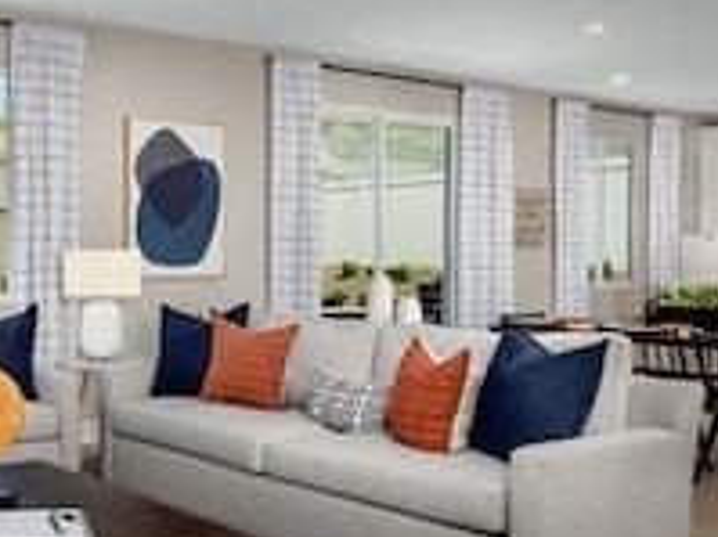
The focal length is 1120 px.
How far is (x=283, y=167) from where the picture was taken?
748 centimetres

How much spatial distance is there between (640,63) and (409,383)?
489 centimetres

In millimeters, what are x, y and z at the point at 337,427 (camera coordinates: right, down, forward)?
(-102, 645, 4554)

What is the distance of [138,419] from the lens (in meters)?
4.97

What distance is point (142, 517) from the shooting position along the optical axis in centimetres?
294

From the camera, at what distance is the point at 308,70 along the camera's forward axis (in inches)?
300

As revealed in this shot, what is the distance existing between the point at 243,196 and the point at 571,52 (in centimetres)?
236

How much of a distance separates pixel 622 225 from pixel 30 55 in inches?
242

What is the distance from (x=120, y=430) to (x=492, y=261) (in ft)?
14.5

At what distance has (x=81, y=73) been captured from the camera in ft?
20.9

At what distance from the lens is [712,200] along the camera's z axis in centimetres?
1143

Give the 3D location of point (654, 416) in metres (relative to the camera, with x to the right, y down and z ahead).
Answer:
(0.98, 0.52, 4.11)

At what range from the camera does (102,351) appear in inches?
222

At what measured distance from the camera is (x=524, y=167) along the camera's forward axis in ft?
30.9

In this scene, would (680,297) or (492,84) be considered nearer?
(680,297)

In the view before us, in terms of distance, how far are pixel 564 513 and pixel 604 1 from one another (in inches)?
151

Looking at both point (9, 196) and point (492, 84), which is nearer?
point (9, 196)

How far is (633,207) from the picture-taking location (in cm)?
1072

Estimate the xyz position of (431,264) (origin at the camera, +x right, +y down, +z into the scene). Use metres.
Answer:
(0.49, -0.01, 8.85)

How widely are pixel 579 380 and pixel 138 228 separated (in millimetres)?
3563
